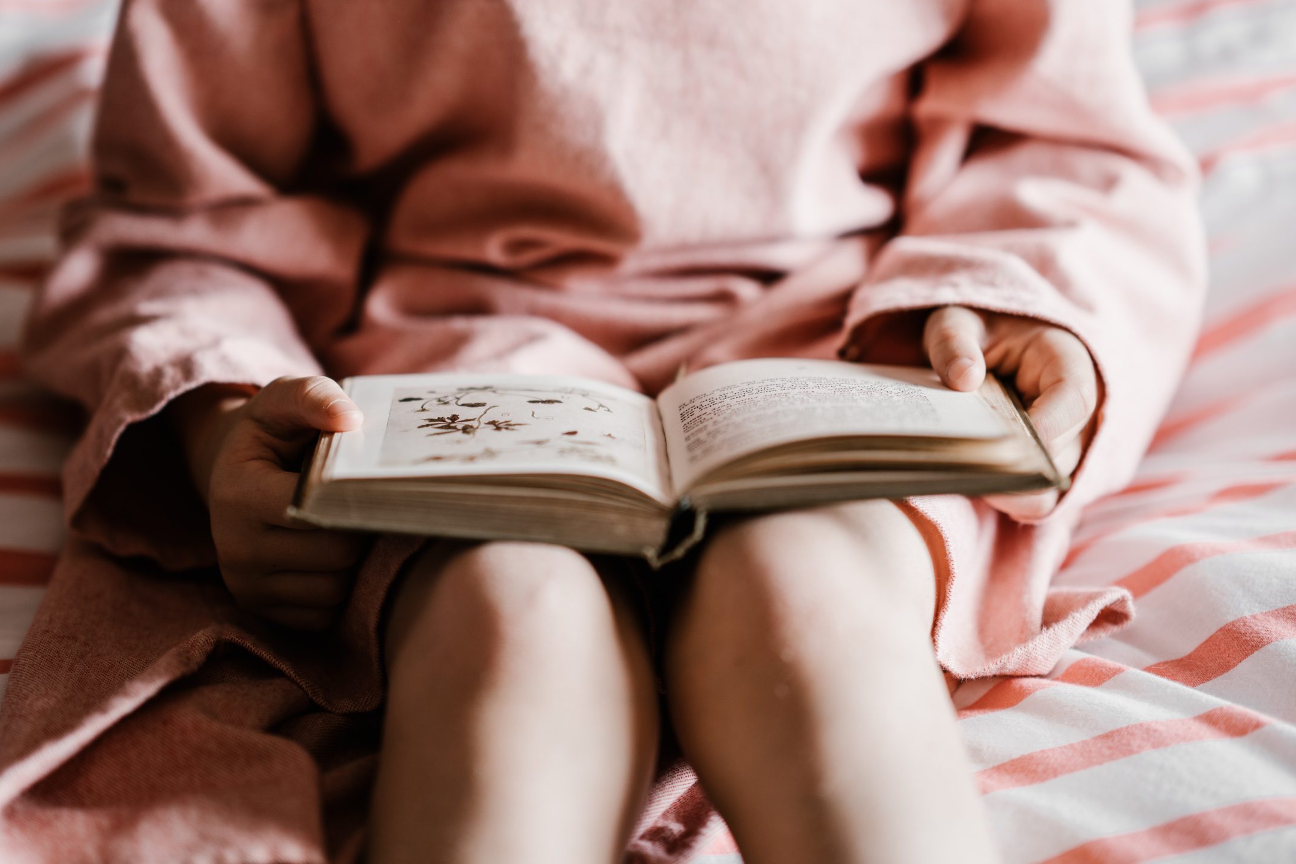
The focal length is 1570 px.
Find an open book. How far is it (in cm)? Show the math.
Position in the image: (657, 451)
Endpoints: (306, 470), (1031, 433)
Span in pixels = √((1031 − 306)² + (470 − 433)²) = 726 px
Actual span ≈ 20.7 cm
Distance from the camera = focal length × actual span / span in pixels = 1570 × 20.7 / 726 = 44.8 cm
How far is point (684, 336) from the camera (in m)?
0.606
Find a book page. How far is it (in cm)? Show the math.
Position in the image: (809, 410)
Endpoints: (661, 416), (987, 401)
Span in pixels = √((987 − 661)² + (416 − 401)²) = 326 px
Actual span ≈ 9.8 cm
Distance from the camera = focal length × actual span / span in pixels = 1570 × 9.8 / 326 = 47.2 cm
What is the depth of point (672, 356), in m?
0.604
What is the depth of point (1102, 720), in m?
0.481
